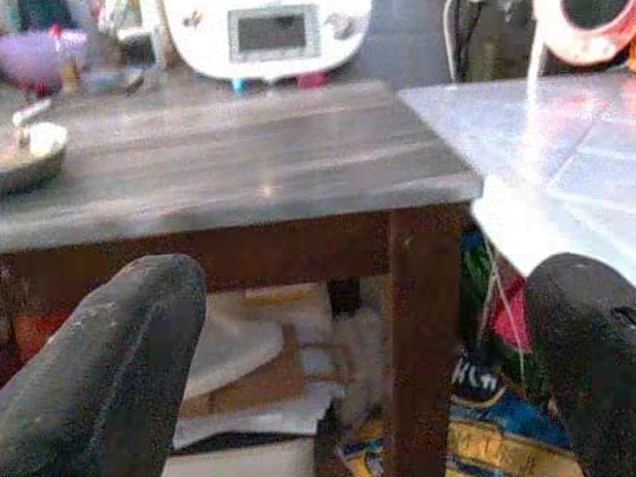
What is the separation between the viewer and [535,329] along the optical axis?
3.75 inches

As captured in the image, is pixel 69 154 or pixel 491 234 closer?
pixel 491 234

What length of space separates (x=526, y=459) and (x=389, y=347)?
15.86 inches

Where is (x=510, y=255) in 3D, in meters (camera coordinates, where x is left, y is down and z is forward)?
(-0.130, 0.011, 0.375)

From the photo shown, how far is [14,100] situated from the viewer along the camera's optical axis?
0.78 metres

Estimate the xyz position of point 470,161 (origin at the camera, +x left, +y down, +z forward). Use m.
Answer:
(-0.124, -0.063, 0.454)

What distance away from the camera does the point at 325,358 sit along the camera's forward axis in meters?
0.93

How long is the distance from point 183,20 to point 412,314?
51.1 cm

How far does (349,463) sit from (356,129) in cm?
63.1

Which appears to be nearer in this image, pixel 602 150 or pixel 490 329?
pixel 602 150

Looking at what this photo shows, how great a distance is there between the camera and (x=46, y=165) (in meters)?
0.46

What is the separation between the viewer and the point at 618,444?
2.77 inches

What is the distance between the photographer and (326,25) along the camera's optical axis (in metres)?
0.74

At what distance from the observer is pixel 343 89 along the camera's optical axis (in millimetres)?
712

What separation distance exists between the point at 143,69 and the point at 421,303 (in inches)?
24.24

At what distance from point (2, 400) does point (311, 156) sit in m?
0.44

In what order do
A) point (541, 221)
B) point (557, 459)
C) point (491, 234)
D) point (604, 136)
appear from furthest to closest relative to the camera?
point (557, 459) → point (604, 136) → point (491, 234) → point (541, 221)

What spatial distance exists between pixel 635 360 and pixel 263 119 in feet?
1.88

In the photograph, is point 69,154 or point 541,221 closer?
point 541,221

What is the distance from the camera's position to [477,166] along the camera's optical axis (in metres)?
0.44

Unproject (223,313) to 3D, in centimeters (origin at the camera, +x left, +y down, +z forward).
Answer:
(16.4, 12.9, 96.8)

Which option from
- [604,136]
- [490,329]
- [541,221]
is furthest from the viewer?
[490,329]

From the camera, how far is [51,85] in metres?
0.80
